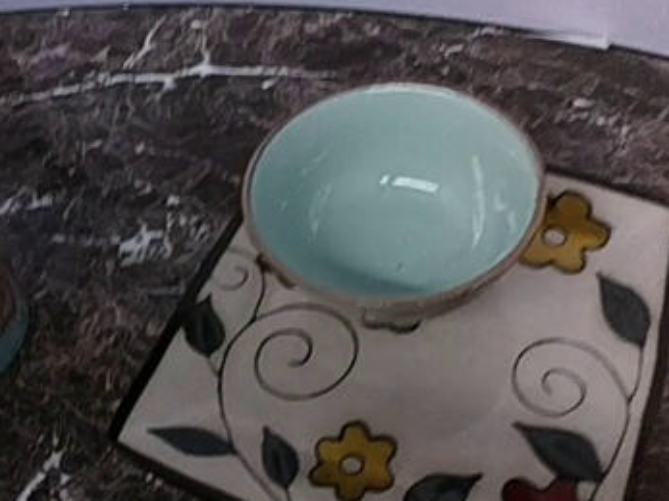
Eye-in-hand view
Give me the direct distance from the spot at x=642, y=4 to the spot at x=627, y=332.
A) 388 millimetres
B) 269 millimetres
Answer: B
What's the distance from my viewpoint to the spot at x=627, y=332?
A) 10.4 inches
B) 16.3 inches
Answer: A
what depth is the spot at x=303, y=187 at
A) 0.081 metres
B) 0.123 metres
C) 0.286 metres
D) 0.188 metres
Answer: C
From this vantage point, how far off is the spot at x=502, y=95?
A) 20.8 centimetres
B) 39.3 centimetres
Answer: B
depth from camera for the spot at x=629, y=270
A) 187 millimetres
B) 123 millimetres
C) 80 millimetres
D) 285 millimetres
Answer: D
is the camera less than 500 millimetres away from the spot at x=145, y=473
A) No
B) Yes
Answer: B
